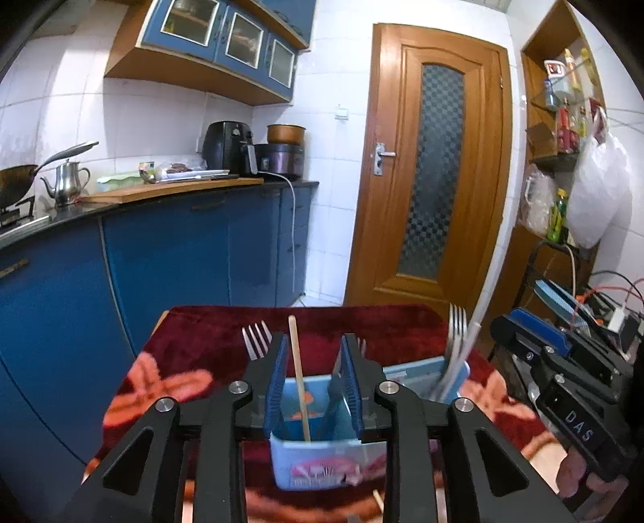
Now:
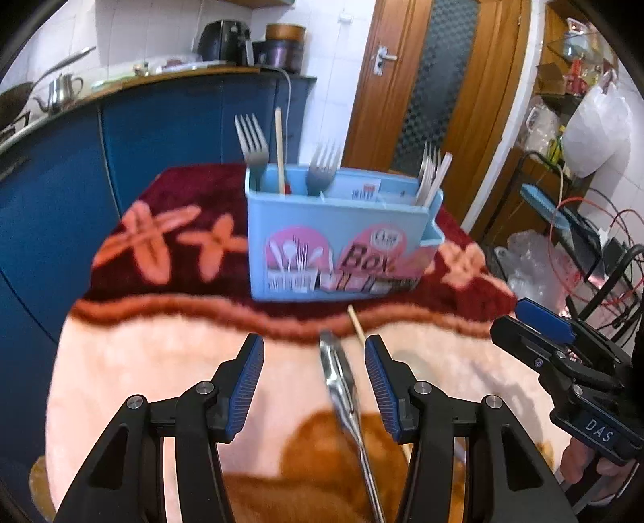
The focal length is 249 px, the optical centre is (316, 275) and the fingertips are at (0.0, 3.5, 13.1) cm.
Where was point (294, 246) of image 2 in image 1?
[321, 467]
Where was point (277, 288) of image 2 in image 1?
[302, 484]
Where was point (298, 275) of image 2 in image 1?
[324, 478]
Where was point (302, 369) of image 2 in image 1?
out of view
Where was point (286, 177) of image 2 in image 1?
[304, 389]
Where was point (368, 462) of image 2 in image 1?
out of view
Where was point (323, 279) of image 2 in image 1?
[350, 478]
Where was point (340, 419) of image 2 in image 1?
out of view
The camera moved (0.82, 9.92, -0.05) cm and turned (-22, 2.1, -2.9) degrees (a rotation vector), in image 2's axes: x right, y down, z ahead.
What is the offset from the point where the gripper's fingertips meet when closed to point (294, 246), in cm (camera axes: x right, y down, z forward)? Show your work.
Same point in image 1: (321, 467)
Lens distortion: too large to triangulate
Depth by eye ≈ 18.7 cm
Right of the camera = (x - centre x) · depth / focal length = (294 - 316) · 18.7 / 249 = -1.7 cm
Down from the camera = (y - centre y) · depth / focal length = (246 - 275) · 18.7 / 249 = -2.2 cm
From the fingertips = (right, down, depth) - fingertips = (-1.7, -2.2, 18.7) - (0.0, 3.5, 13.1) = (-1.7, -5.7, 5.6) cm
Is that point where the fingertips would close? no
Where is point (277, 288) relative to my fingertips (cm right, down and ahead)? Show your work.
Same point in image 1: (302, 484)
Lens distortion: too large to triangulate
Depth by eye ≈ 22.0 cm
Right of the camera = (x - centre x) · depth / focal length = (277 - 316) · 22.0 / 249 = -3.4 cm
Down from the camera = (y - centre y) · depth / focal length = (288 - 275) · 22.0 / 249 = 1.1 cm
From the fingertips = (right, down, depth) - fingertips = (-3.4, 1.1, 22.0) - (0.0, 3.5, 13.1) = (-3.4, -2.4, 8.9) cm
Is that point where the fingertips would close? no
